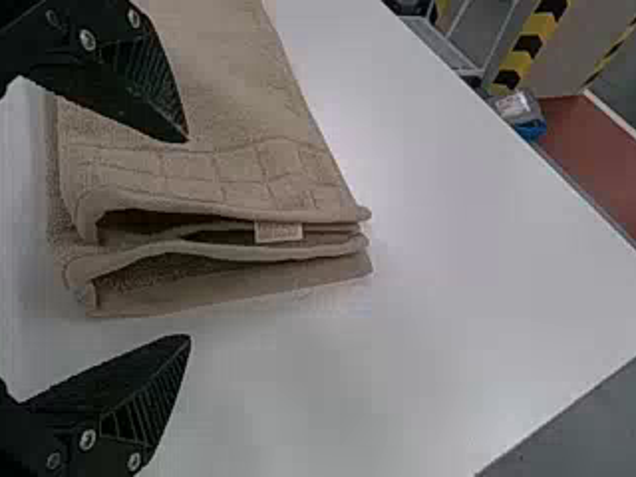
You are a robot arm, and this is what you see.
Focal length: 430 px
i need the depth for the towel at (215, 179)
259 mm
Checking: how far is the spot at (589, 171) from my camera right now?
2002 mm
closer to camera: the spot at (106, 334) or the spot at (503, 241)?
the spot at (106, 334)
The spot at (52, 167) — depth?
257 mm
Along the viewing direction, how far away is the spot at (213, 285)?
239 mm
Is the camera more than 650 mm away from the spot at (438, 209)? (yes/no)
no
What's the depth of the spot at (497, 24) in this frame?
2073 mm
